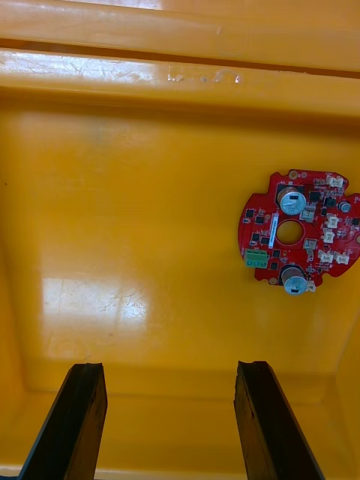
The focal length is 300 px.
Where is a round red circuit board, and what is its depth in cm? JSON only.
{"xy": [330, 227], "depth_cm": 20.8}
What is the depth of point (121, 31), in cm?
12.1
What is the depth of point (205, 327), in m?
0.26
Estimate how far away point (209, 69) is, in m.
0.13
